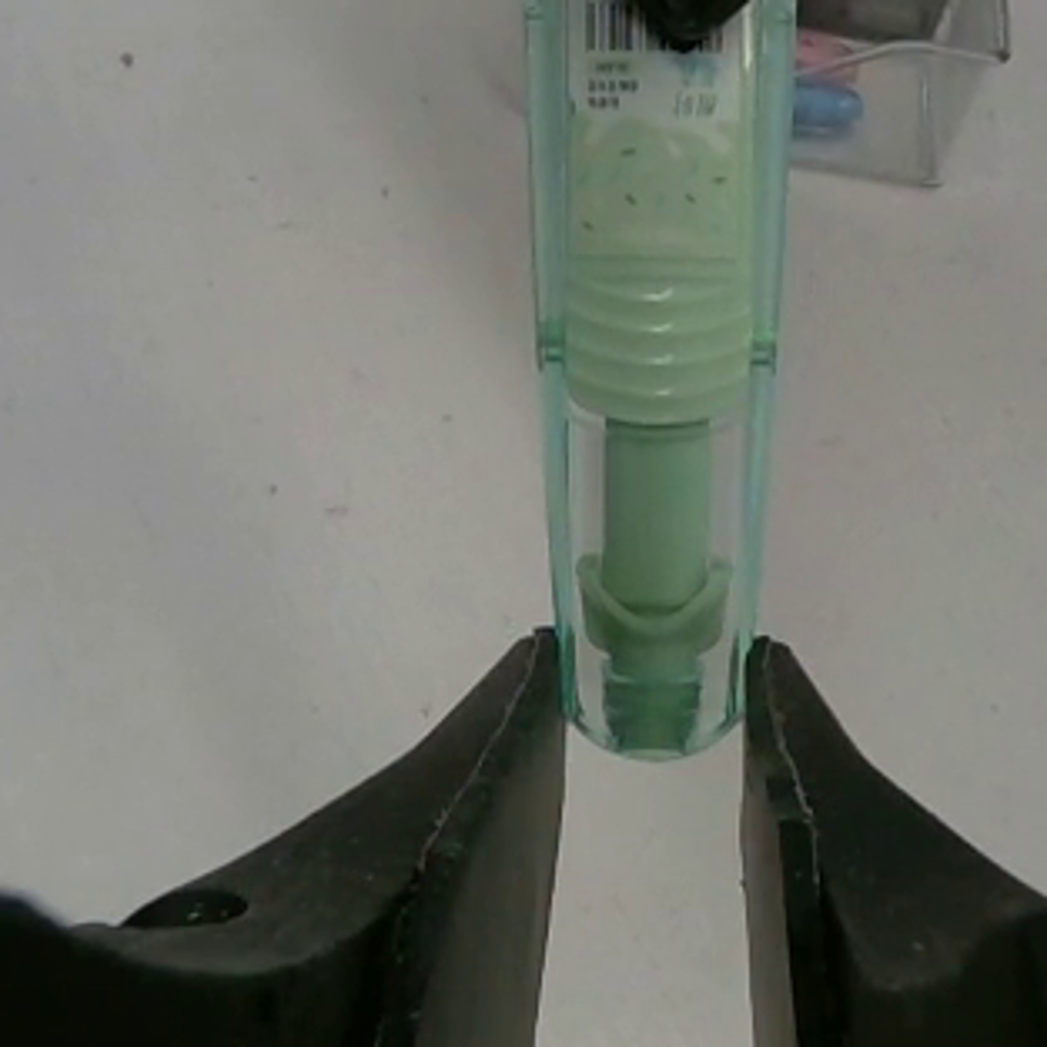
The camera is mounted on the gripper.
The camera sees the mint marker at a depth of thirteen centimetres.
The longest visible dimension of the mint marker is seven centimetres.
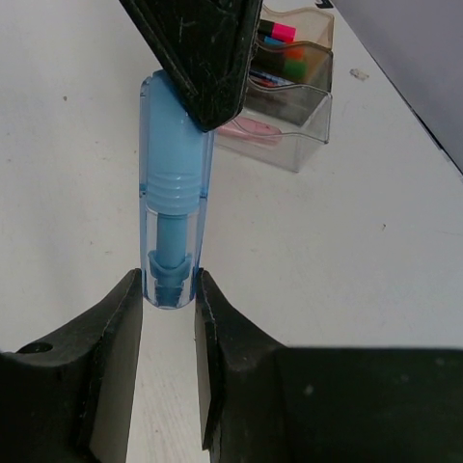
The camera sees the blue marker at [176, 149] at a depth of twelve centimetres.
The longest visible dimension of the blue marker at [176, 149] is eight centimetres.
